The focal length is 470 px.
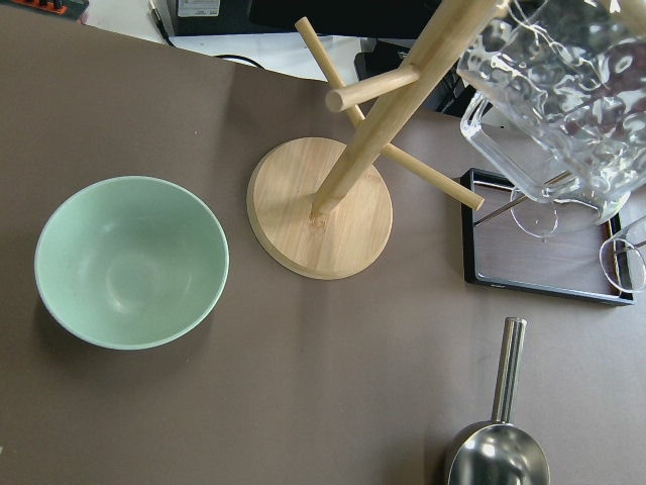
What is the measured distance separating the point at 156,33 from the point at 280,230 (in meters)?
0.35

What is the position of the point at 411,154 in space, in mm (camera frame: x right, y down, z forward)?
(98, -98, 526)

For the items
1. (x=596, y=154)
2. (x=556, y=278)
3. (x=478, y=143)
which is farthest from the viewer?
(x=556, y=278)

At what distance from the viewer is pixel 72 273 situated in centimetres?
35.6

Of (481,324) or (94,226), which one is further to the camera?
(481,324)

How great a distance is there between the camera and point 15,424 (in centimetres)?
33.8

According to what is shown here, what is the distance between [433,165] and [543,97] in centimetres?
31.6

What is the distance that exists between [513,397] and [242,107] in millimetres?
378

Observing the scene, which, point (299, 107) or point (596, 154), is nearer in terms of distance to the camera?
point (596, 154)

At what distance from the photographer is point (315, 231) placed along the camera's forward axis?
0.45 m

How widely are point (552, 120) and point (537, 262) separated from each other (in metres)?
0.34

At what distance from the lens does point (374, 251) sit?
0.46 meters

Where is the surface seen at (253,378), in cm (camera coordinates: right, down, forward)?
(-6.0, 11.7, 39.8)

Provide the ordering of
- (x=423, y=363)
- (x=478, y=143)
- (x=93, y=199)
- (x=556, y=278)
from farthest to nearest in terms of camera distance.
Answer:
(x=556, y=278)
(x=423, y=363)
(x=93, y=199)
(x=478, y=143)

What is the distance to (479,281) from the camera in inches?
18.92

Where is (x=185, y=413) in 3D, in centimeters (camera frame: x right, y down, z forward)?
(-11.1, 13.8, 37.4)

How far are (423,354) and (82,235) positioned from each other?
0.32 m

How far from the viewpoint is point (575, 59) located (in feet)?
0.67

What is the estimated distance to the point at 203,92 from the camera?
472 mm

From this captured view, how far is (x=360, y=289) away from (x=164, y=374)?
192 millimetres

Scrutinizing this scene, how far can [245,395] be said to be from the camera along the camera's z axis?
0.39 m

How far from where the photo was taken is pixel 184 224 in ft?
1.26

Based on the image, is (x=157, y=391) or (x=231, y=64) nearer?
(x=157, y=391)
